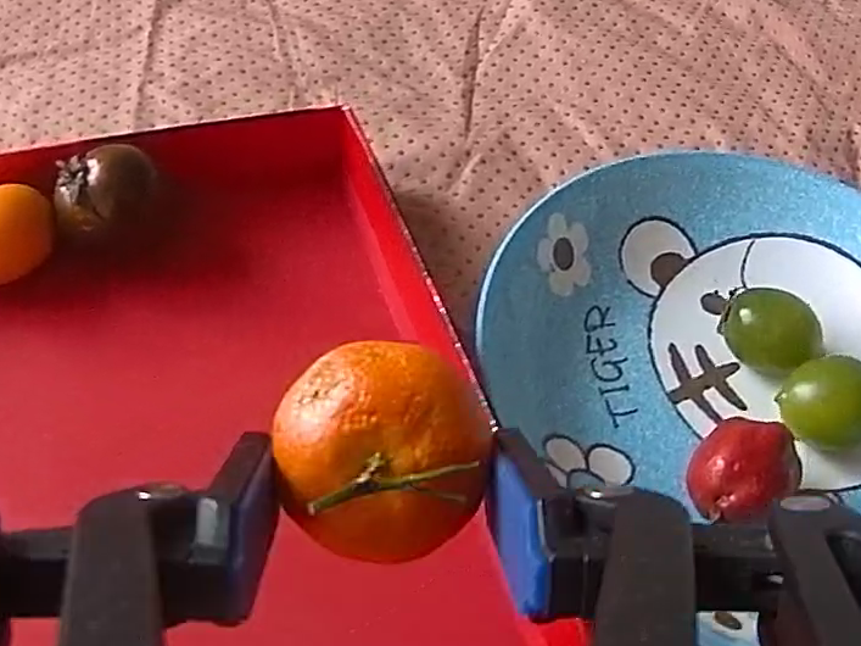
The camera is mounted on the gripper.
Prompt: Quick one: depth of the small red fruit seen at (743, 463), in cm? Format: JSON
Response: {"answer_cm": 22.8}

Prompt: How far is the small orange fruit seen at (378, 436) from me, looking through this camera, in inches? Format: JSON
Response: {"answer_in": 5.3}

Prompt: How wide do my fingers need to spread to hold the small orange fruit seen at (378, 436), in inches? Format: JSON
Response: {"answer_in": 1.3}

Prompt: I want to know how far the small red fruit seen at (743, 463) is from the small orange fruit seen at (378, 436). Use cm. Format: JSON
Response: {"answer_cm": 14.0}

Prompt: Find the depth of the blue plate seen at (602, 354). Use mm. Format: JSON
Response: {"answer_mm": 289}

